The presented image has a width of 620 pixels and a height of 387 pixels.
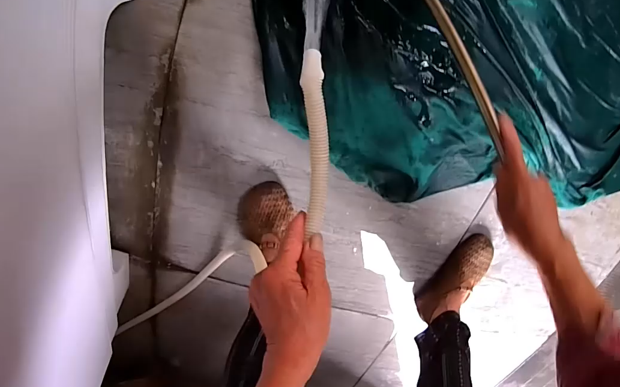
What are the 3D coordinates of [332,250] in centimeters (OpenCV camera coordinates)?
(4.3, 10.9, 69.9)

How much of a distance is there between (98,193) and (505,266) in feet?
2.573

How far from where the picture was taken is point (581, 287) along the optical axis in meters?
0.255

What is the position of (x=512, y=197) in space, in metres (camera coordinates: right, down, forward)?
(0.214, 0.003, 0.350)

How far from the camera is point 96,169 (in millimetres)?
456

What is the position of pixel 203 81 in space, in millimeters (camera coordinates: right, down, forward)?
(-169, -175, 542)

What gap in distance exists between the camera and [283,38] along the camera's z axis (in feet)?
1.586

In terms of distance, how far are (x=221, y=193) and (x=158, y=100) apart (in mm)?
197

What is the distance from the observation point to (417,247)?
27.02 inches

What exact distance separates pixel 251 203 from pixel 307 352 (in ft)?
1.213

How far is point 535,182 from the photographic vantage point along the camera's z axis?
34.5cm

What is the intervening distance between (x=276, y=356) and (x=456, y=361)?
1.429 feet

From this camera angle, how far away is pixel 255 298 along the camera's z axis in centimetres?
31.0

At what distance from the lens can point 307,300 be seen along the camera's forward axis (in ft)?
0.955

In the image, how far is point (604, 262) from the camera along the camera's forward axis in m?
0.696

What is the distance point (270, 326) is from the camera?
29.9cm

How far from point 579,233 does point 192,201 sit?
812 mm
